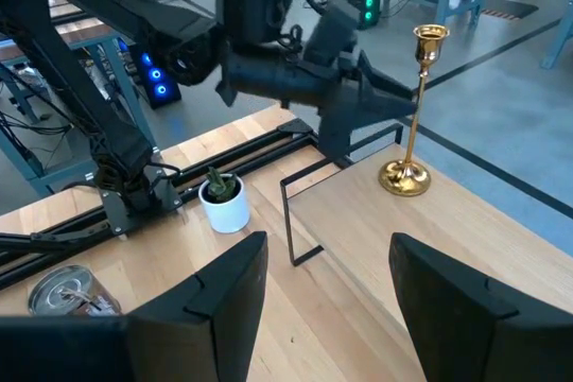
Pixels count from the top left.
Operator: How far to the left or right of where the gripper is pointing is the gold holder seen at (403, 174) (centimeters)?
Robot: 12.2 to the right
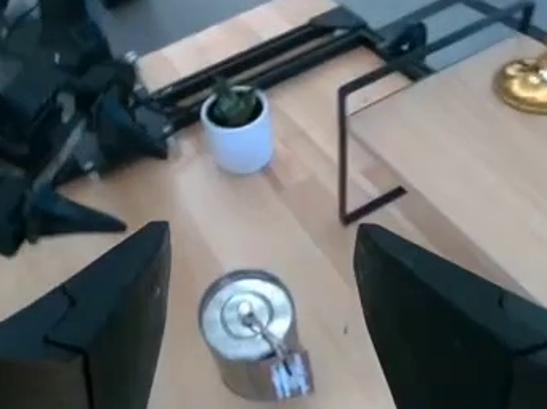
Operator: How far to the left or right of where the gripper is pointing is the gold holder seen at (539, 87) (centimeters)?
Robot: 24.2 to the right
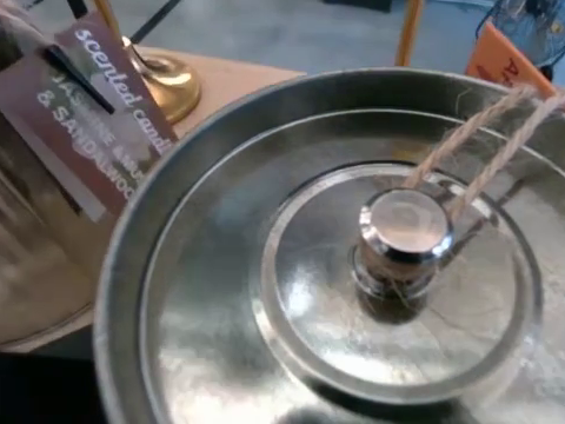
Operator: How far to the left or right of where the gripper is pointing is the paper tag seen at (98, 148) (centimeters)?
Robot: 7.3 to the left
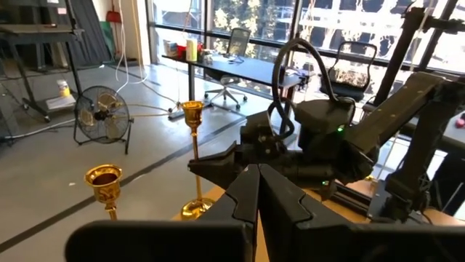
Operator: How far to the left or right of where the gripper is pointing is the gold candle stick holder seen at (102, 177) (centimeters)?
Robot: 14.7 to the left
